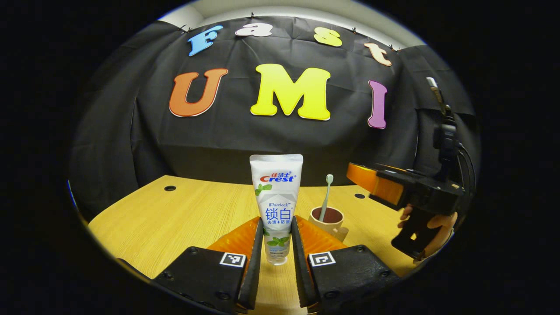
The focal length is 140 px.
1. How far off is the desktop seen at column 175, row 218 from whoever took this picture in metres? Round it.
approximately 0.27 metres
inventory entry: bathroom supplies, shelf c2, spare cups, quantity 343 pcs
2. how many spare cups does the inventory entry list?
343 pcs
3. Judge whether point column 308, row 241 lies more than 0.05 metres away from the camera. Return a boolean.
true
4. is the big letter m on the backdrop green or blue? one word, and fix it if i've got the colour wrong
yellow
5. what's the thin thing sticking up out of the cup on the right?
it's a toothbrush.
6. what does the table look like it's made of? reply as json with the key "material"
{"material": "wood"}
